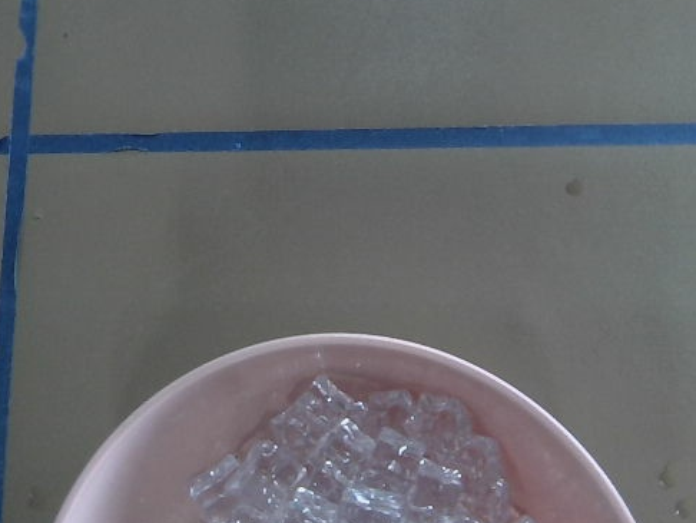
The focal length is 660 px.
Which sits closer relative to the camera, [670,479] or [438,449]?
[438,449]

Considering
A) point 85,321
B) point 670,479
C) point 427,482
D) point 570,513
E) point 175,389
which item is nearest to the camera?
point 175,389

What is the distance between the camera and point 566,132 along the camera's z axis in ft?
1.047

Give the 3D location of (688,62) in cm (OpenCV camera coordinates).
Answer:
(16.3, -9.6, 31.9)

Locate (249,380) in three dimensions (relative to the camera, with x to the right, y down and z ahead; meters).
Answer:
(-0.036, 0.044, 0.245)

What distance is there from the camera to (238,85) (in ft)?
1.086

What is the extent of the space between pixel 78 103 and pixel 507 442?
26.2cm

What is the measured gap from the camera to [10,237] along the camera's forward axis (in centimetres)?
33.1

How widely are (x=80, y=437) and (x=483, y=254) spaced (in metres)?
0.213

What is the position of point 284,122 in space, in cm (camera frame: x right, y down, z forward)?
(-3.2, -6.9, 32.8)

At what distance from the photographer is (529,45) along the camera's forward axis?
12.76 inches

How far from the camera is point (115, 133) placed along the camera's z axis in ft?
1.092

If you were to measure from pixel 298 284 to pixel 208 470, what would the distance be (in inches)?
3.69

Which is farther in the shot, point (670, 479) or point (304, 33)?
point (304, 33)

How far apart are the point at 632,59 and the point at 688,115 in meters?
0.037

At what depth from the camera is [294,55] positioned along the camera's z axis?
331 mm

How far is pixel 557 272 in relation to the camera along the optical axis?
31.3 centimetres

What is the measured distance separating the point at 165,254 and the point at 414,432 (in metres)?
0.149

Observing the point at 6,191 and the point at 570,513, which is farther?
the point at 6,191

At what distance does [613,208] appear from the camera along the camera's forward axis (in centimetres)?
31.4

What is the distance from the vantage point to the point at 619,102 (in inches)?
12.55

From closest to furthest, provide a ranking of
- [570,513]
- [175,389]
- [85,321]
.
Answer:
1. [175,389]
2. [570,513]
3. [85,321]

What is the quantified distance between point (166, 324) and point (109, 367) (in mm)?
35
